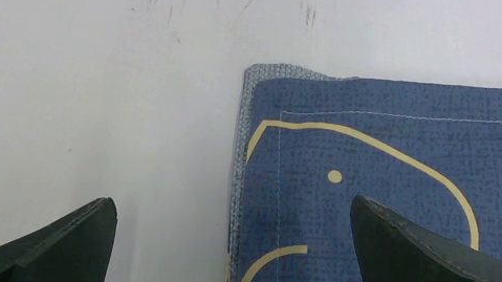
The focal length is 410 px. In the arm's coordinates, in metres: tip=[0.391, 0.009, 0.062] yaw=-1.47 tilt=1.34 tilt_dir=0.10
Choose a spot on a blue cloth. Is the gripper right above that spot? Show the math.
Blue cloth: at (489, 139)
Going straight down, the gripper lands at: (232, 239)
Offset right in the picture ≈ 0.127 m
Offset up in the picture ≈ 0.047 m
Picture right, in the arm's axes = (cos(yaw), sin(yaw)) = (cos(-1.47), sin(-1.47)) = (0.101, -0.995)
Picture up, in the arm's axes = (-sin(yaw), cos(yaw)) = (0.995, 0.101)
Move = offset right × picture right + offset up × picture up = 0.127 × (0.101, -0.995) + 0.047 × (0.995, 0.101) = (0.060, -0.122) m
Target = tip + move = (0.391, 0.009) + (0.060, -0.122) = (0.451, -0.113) m
Distance to move = √(0.060² + (-0.122)²) = 0.136 m
Lined up (within 0.02 m)? 0.136 ≥ 0.02, so no
